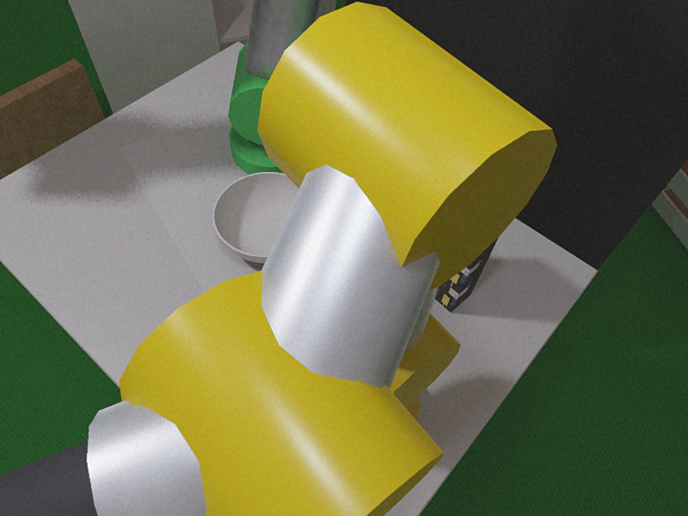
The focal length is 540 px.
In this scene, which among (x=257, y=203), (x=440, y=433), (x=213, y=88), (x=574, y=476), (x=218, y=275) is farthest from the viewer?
(x=574, y=476)

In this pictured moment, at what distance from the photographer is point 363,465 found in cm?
19.4

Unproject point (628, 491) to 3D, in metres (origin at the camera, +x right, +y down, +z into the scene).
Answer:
(0.770, 0.632, 1.470)

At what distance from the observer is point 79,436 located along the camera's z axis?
4.865 ft

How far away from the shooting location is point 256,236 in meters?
0.765

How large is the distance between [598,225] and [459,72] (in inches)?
39.70

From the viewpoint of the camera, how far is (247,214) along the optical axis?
78.0 cm

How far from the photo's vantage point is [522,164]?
9.44 inches

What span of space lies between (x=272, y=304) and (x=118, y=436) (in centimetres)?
7.9

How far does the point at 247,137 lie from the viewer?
2.524 feet

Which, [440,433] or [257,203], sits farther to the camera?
[257,203]

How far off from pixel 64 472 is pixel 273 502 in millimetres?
91

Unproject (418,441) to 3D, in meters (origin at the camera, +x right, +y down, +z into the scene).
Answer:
(0.030, 0.073, 0.216)

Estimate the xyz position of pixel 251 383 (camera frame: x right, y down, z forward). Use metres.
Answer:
(-0.036, 0.048, 0.209)

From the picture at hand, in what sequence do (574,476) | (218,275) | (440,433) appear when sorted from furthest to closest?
(574,476) → (218,275) → (440,433)

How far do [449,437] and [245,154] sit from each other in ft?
1.595

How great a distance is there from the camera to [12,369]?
62.12 inches

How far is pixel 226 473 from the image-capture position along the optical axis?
198 mm

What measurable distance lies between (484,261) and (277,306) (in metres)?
0.473

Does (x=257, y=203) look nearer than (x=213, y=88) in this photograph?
Yes

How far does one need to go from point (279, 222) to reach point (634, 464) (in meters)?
1.317

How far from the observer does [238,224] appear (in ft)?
2.523

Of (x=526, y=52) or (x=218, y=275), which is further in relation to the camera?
(x=526, y=52)
